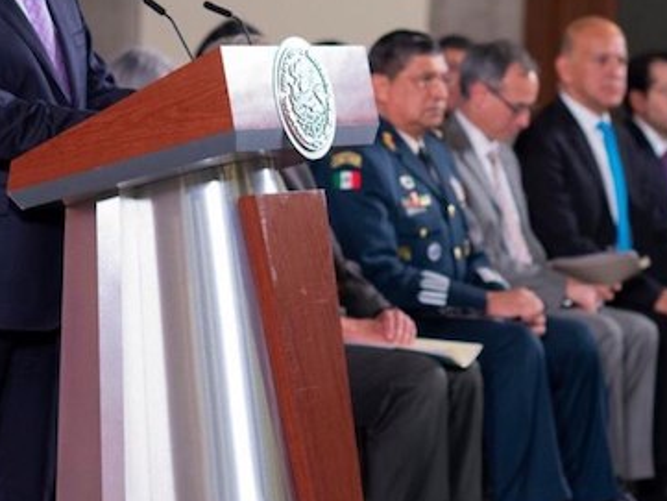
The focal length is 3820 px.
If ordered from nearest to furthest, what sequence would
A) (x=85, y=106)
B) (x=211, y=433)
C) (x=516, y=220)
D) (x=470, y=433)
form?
(x=211, y=433) < (x=85, y=106) < (x=470, y=433) < (x=516, y=220)

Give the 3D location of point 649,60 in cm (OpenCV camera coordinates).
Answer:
(99, -60, 1197)

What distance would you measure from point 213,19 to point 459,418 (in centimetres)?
699

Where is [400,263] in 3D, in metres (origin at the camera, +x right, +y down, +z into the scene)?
(0.16, 0.03, 9.10)

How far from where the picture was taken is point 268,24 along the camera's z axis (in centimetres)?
1557

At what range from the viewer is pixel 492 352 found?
906cm

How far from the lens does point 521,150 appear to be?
35.5 feet

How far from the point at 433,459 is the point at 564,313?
1.75 metres

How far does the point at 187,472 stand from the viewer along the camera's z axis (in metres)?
5.63

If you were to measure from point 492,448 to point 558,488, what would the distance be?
0.19 meters

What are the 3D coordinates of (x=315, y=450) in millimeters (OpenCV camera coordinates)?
(-27, 289, 5531)

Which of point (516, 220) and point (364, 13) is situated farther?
point (364, 13)

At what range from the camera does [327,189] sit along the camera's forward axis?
9.03 meters

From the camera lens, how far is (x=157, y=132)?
542cm

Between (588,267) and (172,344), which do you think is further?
(588,267)

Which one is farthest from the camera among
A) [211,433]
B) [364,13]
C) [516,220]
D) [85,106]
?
[364,13]

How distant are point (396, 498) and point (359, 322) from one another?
49cm

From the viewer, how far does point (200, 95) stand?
5356 millimetres

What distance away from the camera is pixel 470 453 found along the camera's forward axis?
8.73 meters

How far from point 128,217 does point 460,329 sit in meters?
3.51

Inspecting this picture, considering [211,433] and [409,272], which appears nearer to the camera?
[211,433]

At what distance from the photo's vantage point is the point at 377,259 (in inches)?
355

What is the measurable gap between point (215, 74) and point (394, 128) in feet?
13.1
